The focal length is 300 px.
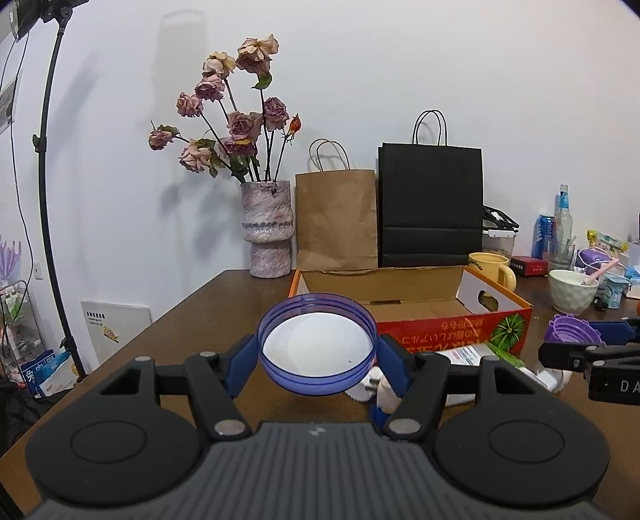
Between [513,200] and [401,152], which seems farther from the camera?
[513,200]

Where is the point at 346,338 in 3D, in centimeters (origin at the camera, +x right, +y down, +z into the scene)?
(1.5, 3.8, 15.6)

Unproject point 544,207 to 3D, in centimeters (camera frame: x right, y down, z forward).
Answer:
(68.7, -17.9, 70.3)

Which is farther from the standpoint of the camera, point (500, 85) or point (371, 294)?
point (500, 85)

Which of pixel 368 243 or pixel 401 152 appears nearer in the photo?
pixel 401 152

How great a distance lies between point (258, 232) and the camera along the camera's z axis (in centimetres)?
69.0

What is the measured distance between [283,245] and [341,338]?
58.8 centimetres

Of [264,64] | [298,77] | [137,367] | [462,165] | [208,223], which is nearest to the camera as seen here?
[137,367]

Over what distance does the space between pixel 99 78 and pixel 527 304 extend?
56.11 inches

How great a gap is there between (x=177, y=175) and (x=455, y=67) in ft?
2.89

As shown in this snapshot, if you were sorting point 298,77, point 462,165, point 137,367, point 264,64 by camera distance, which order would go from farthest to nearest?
1. point 298,77
2. point 462,165
3. point 264,64
4. point 137,367

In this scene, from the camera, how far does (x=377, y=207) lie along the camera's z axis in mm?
717

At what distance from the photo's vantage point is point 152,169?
809 mm

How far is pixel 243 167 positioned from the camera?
0.67 m

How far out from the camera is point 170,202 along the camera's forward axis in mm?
831

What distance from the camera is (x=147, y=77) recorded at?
728 mm

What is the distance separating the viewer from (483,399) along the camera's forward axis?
6.6 cm

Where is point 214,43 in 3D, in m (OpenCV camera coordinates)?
(-0.321, -0.689, 0.685)

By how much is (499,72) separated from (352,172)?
1.873ft

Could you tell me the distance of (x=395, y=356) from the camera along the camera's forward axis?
114mm

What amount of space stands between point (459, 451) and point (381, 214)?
66.4 centimetres

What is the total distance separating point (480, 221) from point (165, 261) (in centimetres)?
92.5

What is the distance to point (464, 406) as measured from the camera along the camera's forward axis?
251 mm
